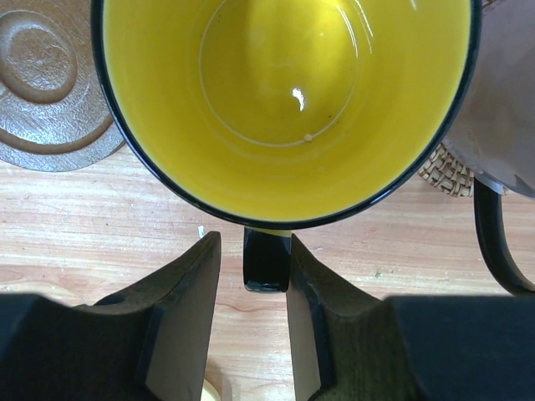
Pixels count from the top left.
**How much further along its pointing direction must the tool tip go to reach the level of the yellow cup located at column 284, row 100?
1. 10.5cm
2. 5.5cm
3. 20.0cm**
2

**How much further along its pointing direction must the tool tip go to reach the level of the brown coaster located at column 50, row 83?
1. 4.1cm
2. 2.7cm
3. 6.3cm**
3

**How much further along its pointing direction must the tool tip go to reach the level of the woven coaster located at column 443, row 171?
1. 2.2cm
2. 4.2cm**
2

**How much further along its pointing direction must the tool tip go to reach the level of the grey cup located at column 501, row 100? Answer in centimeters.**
1.4cm

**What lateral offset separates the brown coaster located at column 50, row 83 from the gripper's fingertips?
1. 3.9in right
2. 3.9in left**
2

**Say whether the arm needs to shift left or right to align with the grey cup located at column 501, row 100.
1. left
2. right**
2

